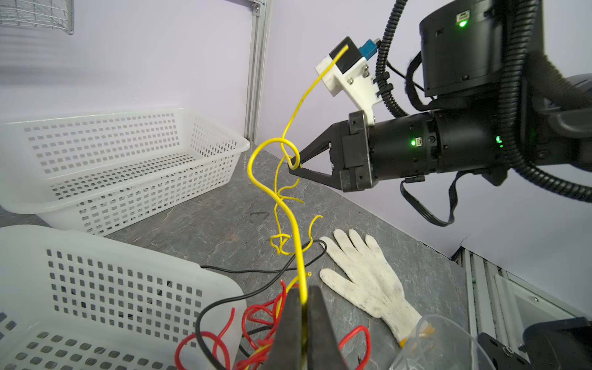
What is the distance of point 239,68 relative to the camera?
64.6 cm

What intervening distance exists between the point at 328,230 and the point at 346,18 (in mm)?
473

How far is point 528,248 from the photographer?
0.453 meters

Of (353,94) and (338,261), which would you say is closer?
(353,94)

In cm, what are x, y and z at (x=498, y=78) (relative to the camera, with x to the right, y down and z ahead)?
(14.2, -6.9, 14.8)

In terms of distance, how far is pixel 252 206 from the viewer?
1.528ft

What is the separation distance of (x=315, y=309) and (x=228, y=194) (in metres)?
0.438

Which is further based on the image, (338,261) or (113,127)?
(113,127)

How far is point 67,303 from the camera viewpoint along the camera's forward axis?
225 mm

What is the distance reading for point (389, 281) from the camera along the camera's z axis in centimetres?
37.4

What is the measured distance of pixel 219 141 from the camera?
1.699ft

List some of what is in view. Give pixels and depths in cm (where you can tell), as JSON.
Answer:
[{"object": "red cable", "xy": [259, 315]}, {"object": "glove", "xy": [368, 285], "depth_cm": 36.2}, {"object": "yellow cable", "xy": [299, 259]}]

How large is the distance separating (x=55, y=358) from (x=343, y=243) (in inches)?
15.99

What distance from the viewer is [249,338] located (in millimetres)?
245

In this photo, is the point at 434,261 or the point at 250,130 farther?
the point at 250,130

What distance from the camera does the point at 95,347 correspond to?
0.223m

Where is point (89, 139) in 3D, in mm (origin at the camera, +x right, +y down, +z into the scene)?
(-428, -81, 421)

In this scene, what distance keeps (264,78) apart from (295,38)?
15.6 centimetres
